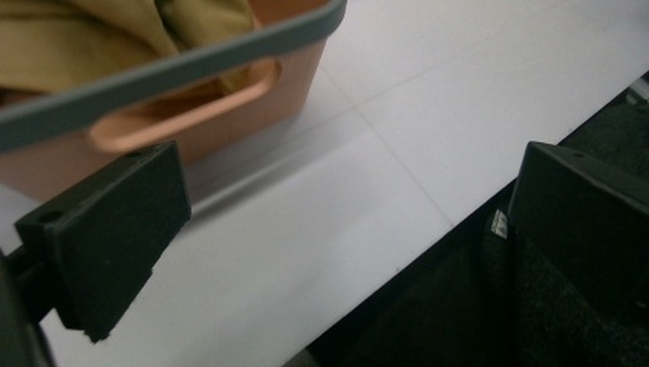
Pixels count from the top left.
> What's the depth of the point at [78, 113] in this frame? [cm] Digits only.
11.0
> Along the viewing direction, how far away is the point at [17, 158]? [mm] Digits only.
121
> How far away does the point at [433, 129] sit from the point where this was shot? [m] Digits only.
0.246
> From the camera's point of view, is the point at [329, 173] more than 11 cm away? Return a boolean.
true
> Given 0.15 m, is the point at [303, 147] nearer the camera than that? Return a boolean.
false
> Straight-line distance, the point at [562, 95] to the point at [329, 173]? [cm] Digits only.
22.9
